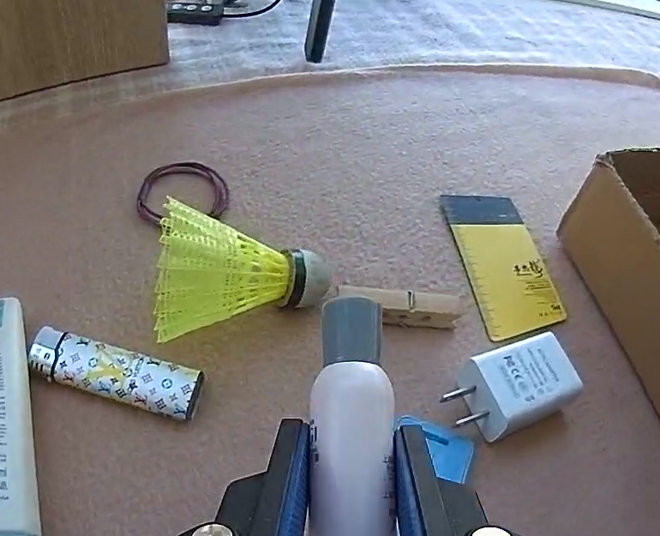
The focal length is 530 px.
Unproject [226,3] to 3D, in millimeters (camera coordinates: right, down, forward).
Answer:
(-100, -254, 454)

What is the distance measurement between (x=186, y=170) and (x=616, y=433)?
0.903 feet

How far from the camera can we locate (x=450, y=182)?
12.59 inches

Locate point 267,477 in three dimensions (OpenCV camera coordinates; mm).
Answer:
(-12, 40, 96)

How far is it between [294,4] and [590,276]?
36.8cm

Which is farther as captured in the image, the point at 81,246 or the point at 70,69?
the point at 70,69

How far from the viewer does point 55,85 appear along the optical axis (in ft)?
1.152

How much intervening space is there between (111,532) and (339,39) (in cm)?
40.2

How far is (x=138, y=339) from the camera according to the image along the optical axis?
230 millimetres

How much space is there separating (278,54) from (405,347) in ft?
0.895

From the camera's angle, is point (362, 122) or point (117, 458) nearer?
point (117, 458)

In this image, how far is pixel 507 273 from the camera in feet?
0.907

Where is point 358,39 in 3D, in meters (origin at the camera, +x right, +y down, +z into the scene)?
(0.024, -0.201, 0.432)

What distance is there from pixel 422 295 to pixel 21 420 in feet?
0.613

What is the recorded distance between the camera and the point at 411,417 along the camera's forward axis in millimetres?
221

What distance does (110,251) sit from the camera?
25.9cm

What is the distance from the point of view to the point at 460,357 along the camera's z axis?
0.243 metres

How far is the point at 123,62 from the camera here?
0.363 metres

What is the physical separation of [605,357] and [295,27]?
36.3 centimetres

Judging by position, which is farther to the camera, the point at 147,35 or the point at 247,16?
the point at 247,16

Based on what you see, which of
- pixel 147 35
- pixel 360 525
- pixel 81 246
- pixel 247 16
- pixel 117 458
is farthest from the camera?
pixel 247 16

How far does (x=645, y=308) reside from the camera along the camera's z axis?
22.9 cm

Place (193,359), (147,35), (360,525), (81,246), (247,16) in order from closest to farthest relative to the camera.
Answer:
1. (360,525)
2. (193,359)
3. (81,246)
4. (147,35)
5. (247,16)
